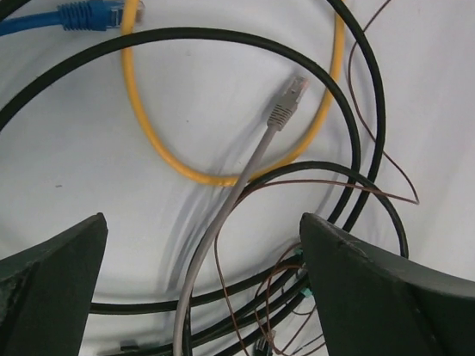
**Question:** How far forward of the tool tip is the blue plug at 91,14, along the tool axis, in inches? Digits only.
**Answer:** 3.5

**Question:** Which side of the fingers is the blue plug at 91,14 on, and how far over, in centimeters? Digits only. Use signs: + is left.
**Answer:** 5.5

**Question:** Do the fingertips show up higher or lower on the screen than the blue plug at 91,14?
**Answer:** lower

